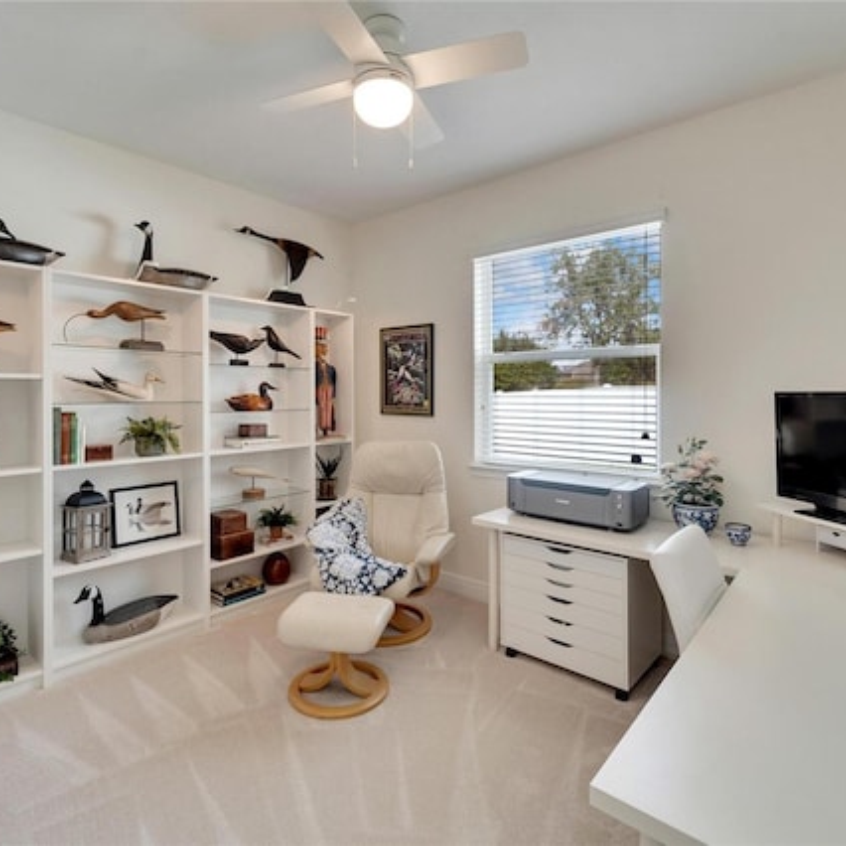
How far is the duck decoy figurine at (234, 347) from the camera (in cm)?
315.8
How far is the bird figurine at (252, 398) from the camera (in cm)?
327.9
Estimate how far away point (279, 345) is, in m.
3.393
